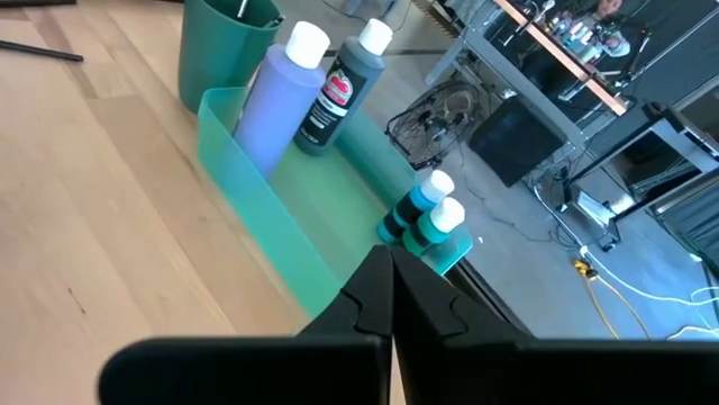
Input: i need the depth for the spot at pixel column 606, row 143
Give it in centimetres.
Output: Approx. 299.1cm.
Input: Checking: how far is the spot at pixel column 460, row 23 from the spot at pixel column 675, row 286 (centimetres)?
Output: Approx. 349.7cm.
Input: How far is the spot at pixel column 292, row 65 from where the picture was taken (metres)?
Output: Approx. 0.270m.
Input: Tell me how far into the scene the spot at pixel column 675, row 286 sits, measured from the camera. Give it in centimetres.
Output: Approx. 312.4cm.
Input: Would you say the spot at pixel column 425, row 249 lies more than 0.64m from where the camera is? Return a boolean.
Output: False
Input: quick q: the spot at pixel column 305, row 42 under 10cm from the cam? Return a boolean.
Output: False
